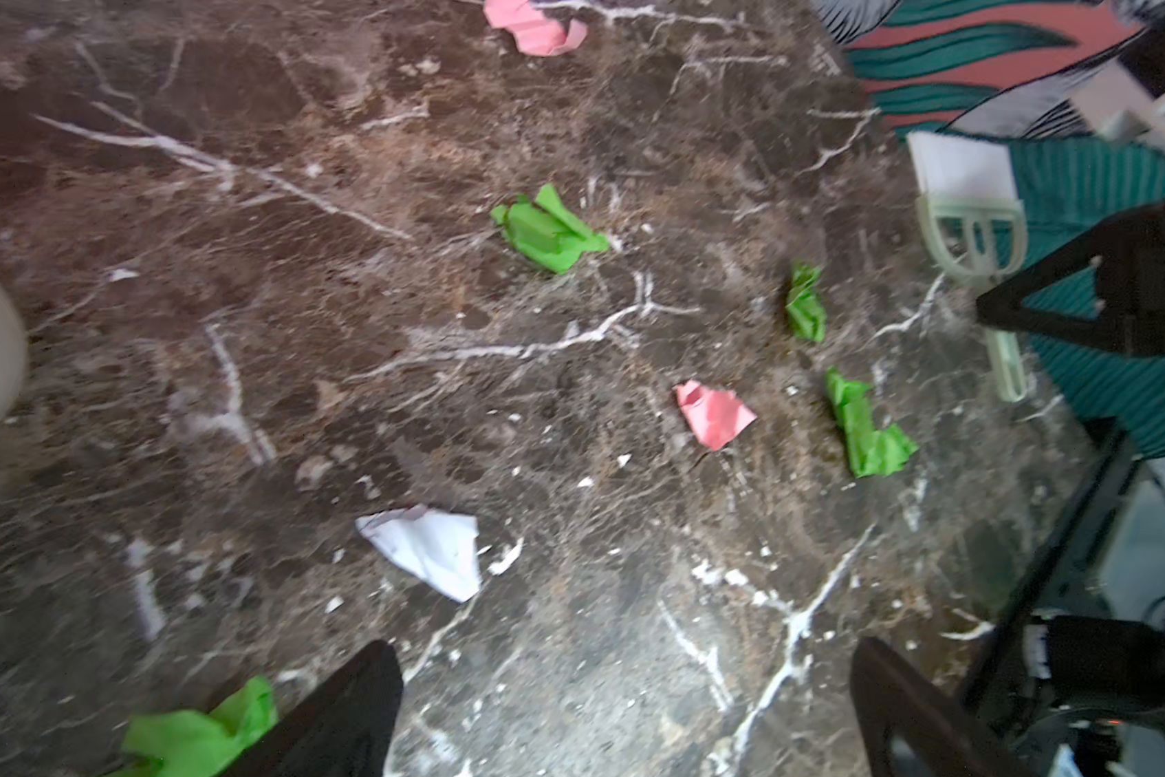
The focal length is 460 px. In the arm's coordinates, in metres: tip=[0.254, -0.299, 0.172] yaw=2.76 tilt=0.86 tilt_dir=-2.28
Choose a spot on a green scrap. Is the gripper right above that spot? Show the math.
Green scrap: pixel (182, 751)
Going straight down, the gripper lands at: (502, 611)
Gap right in the image ≈ -0.112 m
Gap up in the image ≈ -0.037 m
Image right, in the arm's axes = (cos(yaw), sin(yaw)) = (cos(2.76), sin(2.76)) = (-0.928, 0.372)
Image up, in the arm's axes = (-sin(yaw), cos(yaw)) = (-0.372, -0.928)
Move = gap right × image right + gap up × image up = -0.112 × (-0.928, 0.372) + (-0.037) × (-0.372, -0.928) = (0.118, -0.007) m
Target = tip + move = (0.254, -0.299) + (0.118, -0.007) = (0.372, -0.306) m
Length of the move = √(0.118² + (-0.007)²) = 0.118 m
Lined up (within 0.02 m)? 0.118 ≥ 0.02, so no
